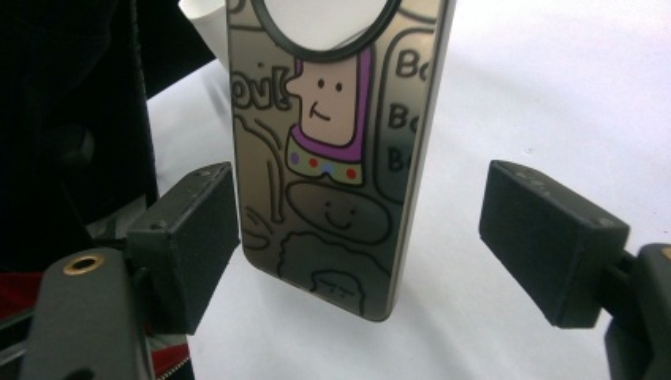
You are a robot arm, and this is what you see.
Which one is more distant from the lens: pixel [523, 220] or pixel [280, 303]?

pixel [280, 303]

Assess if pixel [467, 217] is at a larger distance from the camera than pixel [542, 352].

yes

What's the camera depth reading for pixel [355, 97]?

109mm

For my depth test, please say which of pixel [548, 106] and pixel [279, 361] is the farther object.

pixel [548, 106]

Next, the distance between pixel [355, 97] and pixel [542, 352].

135mm

